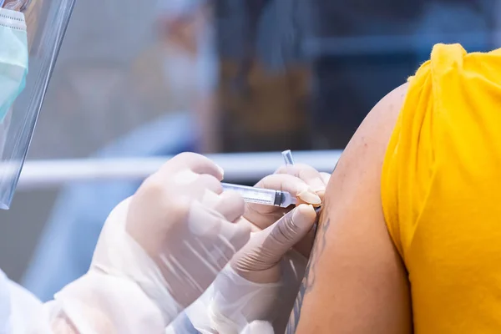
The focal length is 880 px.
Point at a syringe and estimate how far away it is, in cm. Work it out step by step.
Position in the image: (262, 195)
Edges: (223, 187), (295, 202)
Size in pixels = sqrt((295 - 223)**2 + (202 - 187)**2) = 74 px
Physical size ~ 5.8 cm
Depth = focal length * physical size / size in pixels = 880 * 5.8 / 74 = 69.0 cm
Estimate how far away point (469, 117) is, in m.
0.576
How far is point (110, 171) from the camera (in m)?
0.940
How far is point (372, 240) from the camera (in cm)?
60.1
